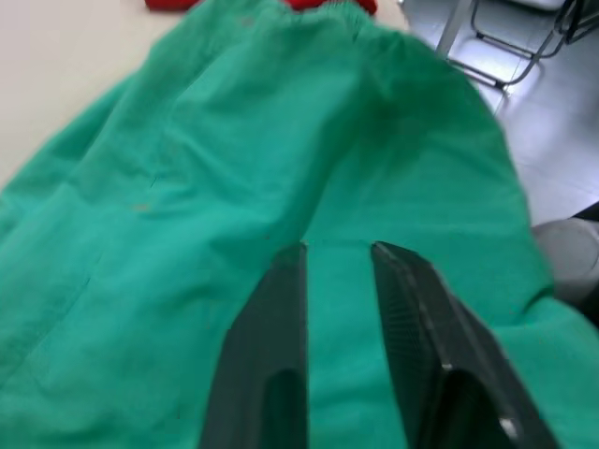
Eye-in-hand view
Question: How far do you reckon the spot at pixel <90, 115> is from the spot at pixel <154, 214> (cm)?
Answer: About 8.8 cm.

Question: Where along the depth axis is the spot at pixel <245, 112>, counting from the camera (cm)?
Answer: About 20.5 cm.

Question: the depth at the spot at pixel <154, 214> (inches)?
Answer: About 6.5 in.

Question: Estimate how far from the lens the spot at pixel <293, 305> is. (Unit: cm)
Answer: About 6.6 cm.

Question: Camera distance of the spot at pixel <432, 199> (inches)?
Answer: About 7.5 in.

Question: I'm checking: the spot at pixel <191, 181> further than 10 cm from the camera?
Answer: Yes.

